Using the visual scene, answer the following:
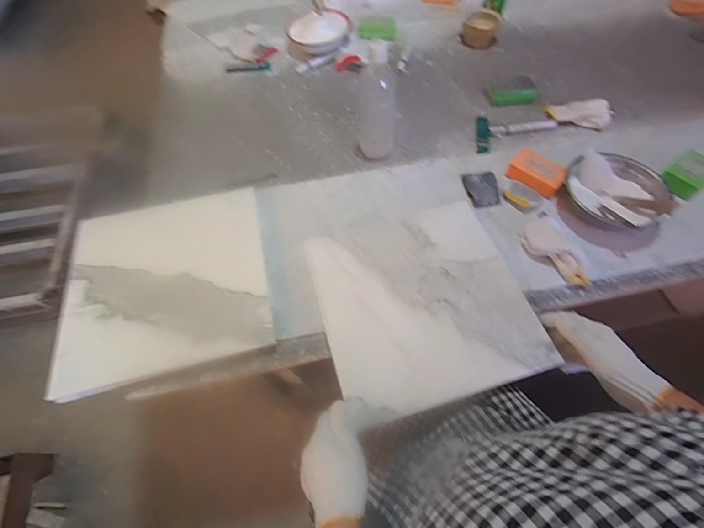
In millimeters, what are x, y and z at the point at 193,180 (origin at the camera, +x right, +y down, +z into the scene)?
(-316, -166, 676)

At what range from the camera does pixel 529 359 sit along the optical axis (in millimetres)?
472

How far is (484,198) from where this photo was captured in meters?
0.615

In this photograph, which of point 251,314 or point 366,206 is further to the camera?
point 366,206

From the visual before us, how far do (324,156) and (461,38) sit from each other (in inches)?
21.37

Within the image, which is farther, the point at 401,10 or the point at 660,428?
the point at 401,10

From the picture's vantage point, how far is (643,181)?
58.1 cm

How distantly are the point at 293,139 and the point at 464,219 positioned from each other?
40.7cm

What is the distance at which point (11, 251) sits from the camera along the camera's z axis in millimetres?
1322

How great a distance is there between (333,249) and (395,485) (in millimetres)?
343

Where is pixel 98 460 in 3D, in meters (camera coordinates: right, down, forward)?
(-0.839, 0.652, 1.128)

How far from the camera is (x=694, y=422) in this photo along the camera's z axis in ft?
0.781

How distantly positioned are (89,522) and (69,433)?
0.277 metres

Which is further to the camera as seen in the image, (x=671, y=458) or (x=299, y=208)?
(x=299, y=208)

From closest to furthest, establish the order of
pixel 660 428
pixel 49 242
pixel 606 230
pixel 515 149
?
pixel 660 428 < pixel 606 230 < pixel 515 149 < pixel 49 242

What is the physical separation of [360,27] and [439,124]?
15.10 inches

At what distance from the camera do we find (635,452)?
0.214 m

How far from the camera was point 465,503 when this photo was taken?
22.4 cm

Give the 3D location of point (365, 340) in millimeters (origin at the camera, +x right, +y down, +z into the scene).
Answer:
(20, 111, 495)

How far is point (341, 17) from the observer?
88.4cm

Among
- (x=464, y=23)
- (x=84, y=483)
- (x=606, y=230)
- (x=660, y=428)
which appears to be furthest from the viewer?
(x=84, y=483)

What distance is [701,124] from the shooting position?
27.43 inches

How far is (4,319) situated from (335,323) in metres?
1.517
